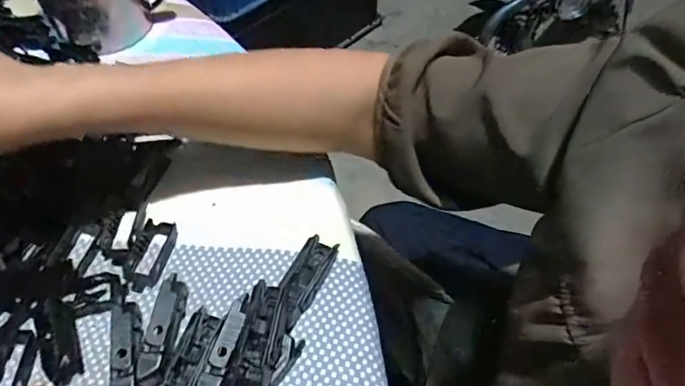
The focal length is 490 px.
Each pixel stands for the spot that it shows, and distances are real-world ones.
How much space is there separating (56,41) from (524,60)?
0.418 meters

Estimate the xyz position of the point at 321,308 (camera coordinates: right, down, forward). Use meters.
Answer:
(-0.013, 0.075, 0.321)

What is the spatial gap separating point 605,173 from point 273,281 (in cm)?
21.1

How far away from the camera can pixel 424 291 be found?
0.583 metres

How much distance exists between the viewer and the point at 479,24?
1.134m

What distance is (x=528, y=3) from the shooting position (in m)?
1.061

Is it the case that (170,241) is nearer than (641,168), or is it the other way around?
(641,168)

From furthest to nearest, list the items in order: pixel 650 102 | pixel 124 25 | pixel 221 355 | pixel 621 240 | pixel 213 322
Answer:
pixel 124 25 → pixel 213 322 → pixel 221 355 → pixel 621 240 → pixel 650 102

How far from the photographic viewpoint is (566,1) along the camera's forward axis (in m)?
0.956

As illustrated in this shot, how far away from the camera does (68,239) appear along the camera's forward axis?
13.65 inches

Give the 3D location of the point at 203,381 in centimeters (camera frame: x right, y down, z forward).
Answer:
(-7.9, 10.6, 27.9)

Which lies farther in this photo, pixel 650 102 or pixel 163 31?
pixel 163 31

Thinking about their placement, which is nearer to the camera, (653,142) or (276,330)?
(653,142)

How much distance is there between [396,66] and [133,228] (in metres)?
0.217

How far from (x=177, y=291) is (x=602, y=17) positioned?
177.7 cm

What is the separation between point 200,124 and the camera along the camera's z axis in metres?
0.317

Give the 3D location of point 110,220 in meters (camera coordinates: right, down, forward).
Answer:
(-0.168, 0.020, 0.358)

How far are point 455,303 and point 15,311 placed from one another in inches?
16.56

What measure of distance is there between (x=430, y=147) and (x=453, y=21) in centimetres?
183.9

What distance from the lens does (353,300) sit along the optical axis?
0.324 meters

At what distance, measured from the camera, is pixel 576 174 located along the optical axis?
0.238m

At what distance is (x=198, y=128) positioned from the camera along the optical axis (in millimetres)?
319

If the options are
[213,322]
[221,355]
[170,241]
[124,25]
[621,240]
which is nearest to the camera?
[621,240]
